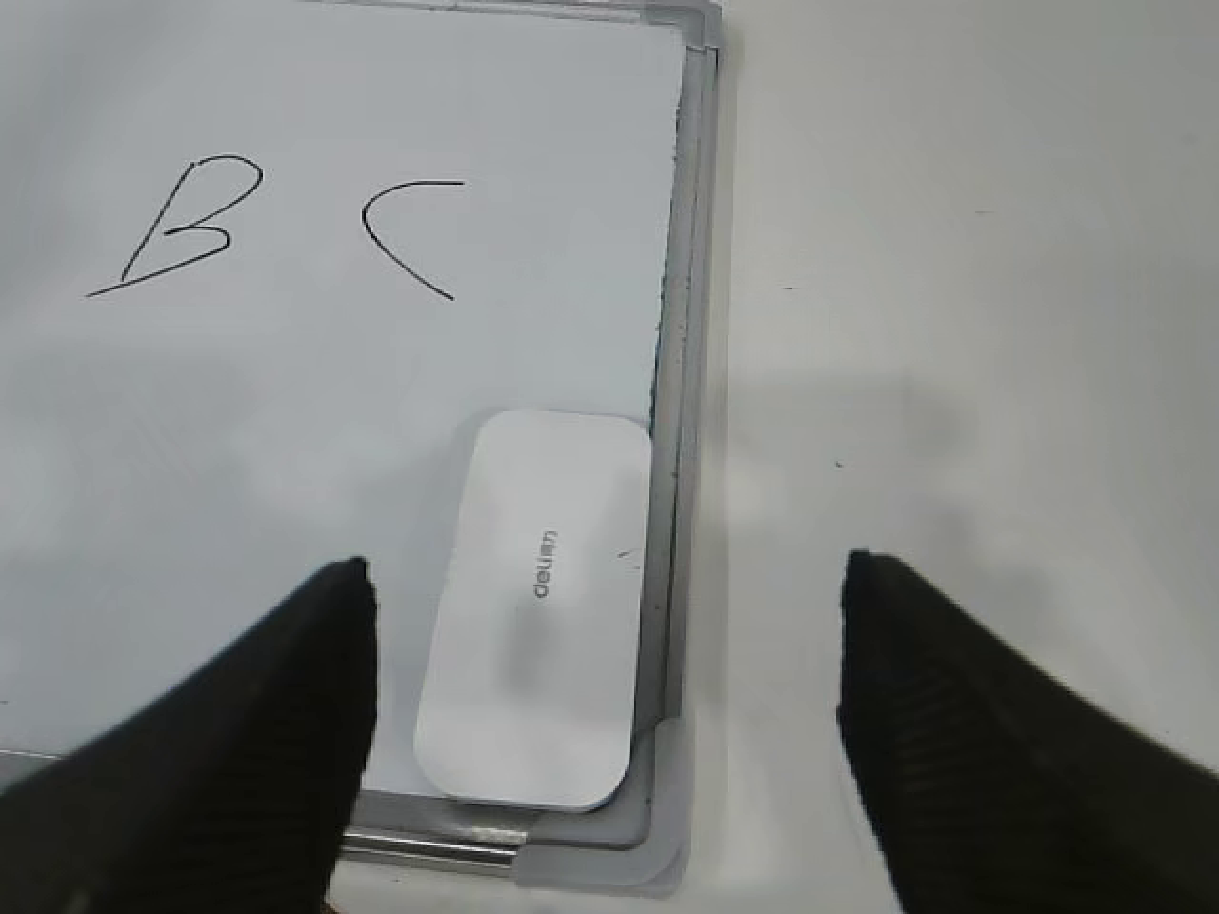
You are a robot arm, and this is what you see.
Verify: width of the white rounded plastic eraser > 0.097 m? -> no
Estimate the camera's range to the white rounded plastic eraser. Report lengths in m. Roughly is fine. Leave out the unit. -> 0.29
